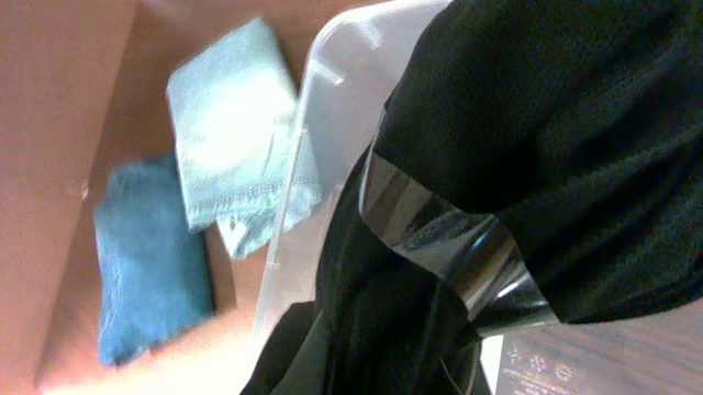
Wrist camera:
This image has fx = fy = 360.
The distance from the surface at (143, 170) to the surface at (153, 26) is 36.3 centimetres.
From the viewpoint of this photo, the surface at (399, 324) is 7.0 centimetres away.
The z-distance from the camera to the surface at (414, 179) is 7.8 centimetres.
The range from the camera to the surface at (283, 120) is 38.3 centimetres.
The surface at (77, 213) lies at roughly 69.0 centimetres from the camera.
